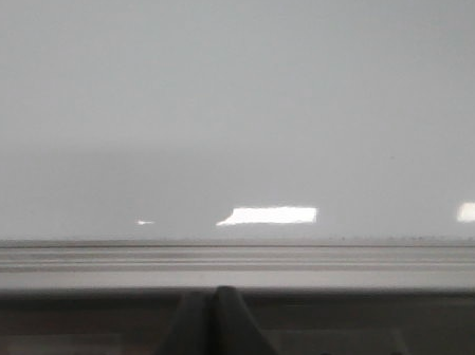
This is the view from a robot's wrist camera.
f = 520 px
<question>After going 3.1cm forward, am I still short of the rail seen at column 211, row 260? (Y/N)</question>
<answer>Y</answer>
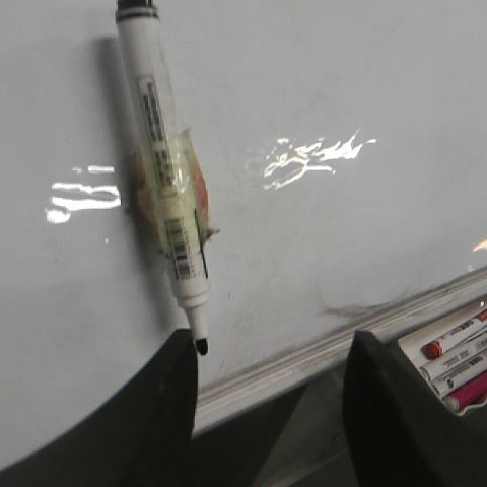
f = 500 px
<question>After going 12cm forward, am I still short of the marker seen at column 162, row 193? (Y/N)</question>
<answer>N</answer>
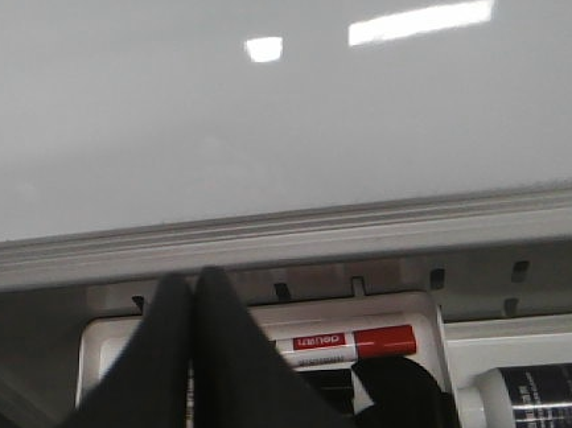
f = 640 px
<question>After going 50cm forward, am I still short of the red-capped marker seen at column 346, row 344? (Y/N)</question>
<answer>N</answer>
